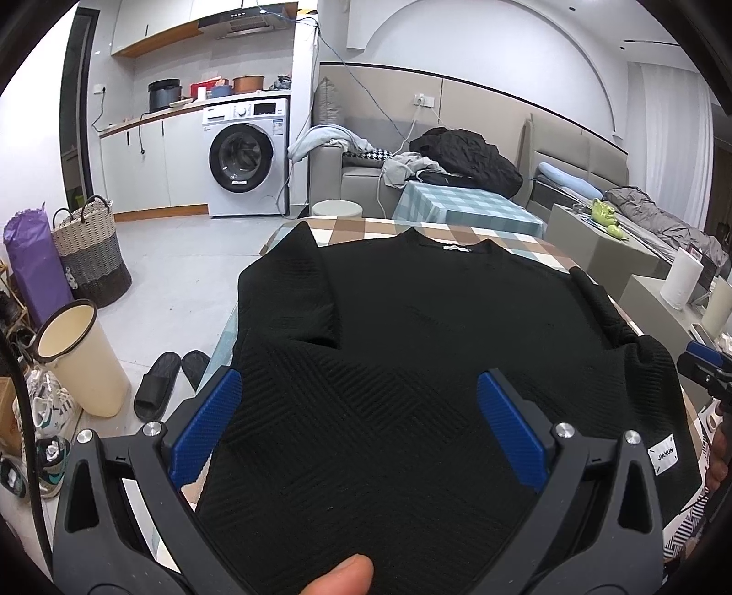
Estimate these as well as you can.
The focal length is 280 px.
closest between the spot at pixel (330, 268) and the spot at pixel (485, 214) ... spot at pixel (330, 268)
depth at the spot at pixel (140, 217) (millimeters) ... 2192
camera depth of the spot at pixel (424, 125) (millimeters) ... 2429
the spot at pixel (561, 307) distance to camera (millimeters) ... 430
